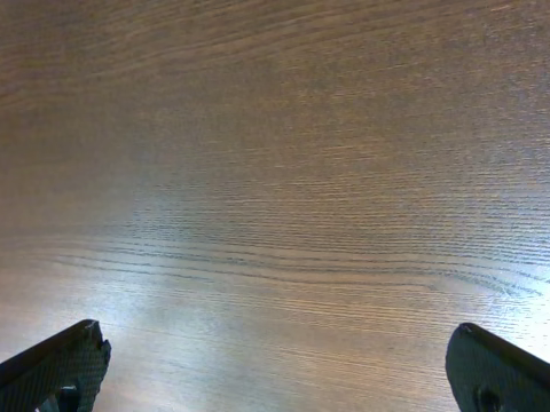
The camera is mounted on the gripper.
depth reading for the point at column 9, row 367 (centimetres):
7
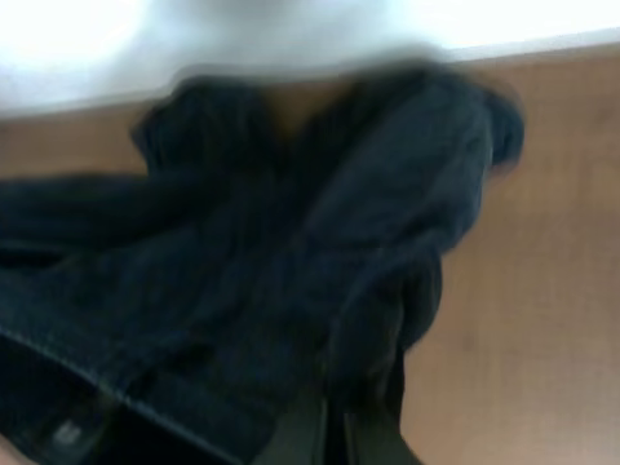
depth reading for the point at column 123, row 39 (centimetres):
43
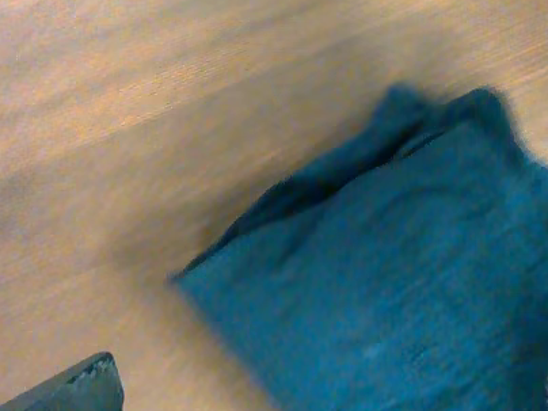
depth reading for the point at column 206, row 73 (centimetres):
34
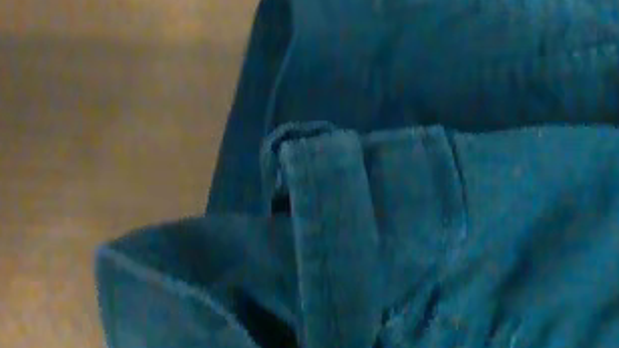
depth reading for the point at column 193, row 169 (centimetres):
29
